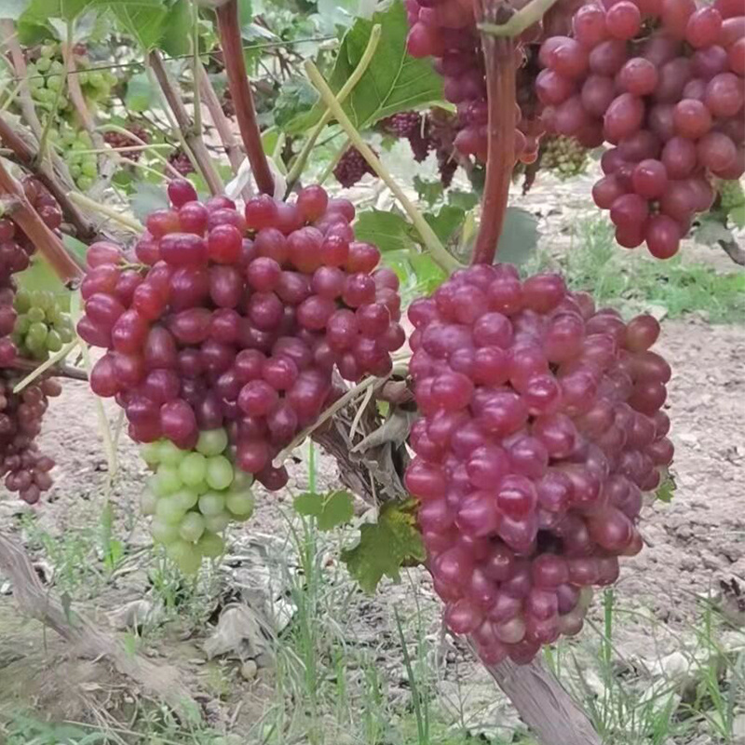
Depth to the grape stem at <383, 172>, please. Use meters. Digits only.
0.804

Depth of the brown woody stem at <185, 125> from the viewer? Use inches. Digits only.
45.1

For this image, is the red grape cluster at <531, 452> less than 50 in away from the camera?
yes

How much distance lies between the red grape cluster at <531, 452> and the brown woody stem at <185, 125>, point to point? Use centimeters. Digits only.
55.3

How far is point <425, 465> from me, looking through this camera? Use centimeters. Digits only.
71.7

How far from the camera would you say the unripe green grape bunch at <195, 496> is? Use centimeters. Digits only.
77.7

